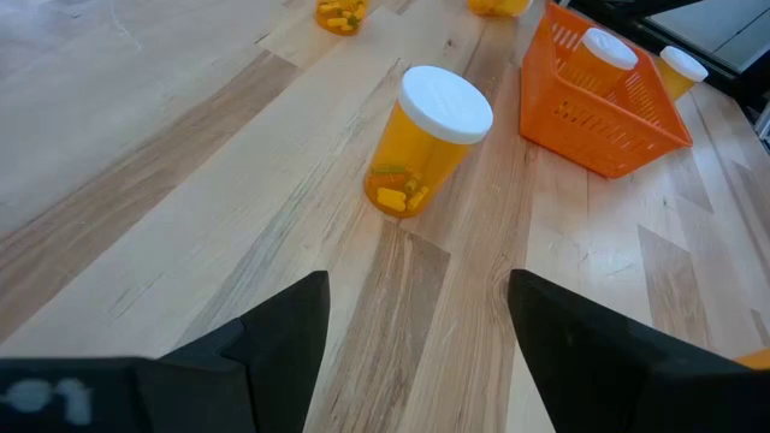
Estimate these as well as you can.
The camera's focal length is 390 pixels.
### to point at the pill bottle at <439, 122> how must the gripper move in left right and up down
right by 1.1 cm, up by 3.9 cm

### Does the robot need to move its hand up or down, as its camera sees things, to point at the orange basket at <616, 131>?
up

### How should I move, left or right, to get my gripper in line with the orange basket at <616, 131>?
right

### how much further does the gripper need to advance to be level with the orange basket at <616, 131>
approx. 19.1 cm

